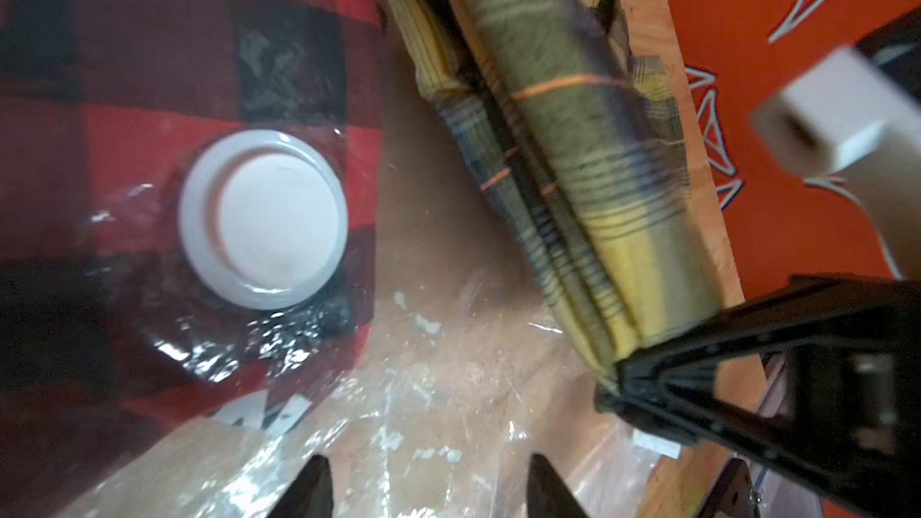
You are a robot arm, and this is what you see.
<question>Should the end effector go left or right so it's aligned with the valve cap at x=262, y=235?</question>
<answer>left</answer>
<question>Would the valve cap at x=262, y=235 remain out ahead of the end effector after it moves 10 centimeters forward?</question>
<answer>no</answer>
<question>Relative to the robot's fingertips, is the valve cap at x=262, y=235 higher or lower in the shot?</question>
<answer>higher</answer>
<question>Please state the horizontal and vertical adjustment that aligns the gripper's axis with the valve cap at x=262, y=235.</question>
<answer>left 5.0 centimeters, up 3.7 centimeters</answer>
